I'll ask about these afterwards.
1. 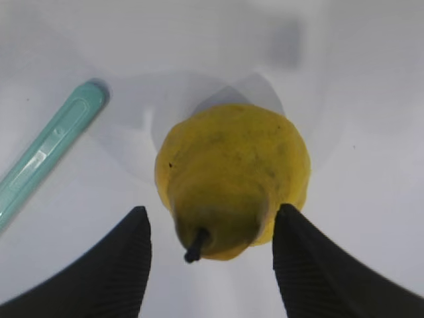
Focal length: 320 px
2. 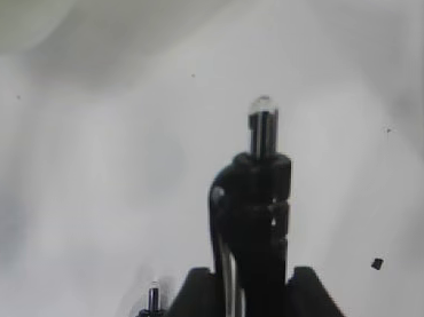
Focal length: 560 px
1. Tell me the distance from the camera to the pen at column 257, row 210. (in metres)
0.099 metres
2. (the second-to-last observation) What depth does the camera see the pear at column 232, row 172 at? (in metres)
0.123 metres
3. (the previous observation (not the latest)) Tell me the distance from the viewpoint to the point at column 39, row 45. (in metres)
0.167 metres
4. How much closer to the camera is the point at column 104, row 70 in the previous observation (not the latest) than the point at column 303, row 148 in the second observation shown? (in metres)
0.061 metres
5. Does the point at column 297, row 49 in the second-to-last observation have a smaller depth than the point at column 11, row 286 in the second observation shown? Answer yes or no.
yes
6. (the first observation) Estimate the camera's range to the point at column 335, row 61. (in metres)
0.179 metres
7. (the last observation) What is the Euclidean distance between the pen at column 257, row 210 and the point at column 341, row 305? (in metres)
0.149 metres
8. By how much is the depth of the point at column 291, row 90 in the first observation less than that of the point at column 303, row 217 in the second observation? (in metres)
0.050 metres
